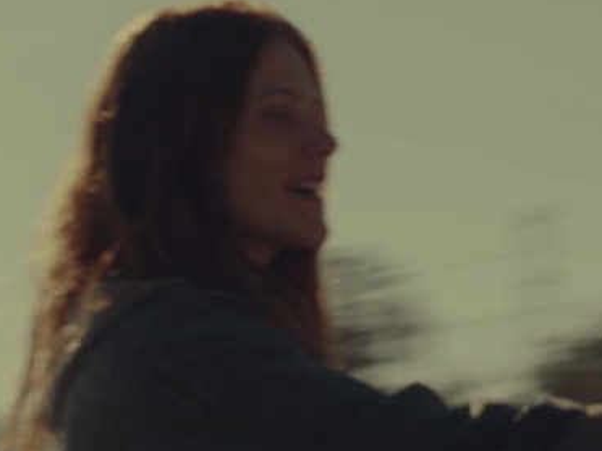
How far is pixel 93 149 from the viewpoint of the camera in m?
2.74

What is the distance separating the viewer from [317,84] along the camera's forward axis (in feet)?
9.01

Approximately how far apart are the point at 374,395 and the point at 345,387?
0.09 ft

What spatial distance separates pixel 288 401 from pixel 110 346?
20 cm

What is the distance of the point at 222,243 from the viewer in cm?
266

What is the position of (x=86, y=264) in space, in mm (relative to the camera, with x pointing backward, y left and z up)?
(-2742, 197, -36)

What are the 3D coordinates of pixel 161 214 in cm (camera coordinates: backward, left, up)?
(-267, 13, 1)

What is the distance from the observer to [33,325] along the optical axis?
2.85 meters

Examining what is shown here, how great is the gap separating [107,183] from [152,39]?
0.14 metres

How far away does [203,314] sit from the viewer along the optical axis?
100 inches

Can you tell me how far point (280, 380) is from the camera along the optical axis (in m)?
2.47

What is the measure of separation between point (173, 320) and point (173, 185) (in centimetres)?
18

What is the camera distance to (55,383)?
8.75 ft

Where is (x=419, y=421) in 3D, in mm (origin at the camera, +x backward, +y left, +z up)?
(-2390, -96, -158)

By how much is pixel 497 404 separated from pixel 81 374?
410mm

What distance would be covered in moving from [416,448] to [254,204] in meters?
0.38

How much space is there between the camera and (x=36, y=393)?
9.33 feet

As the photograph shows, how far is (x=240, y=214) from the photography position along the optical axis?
8.79ft
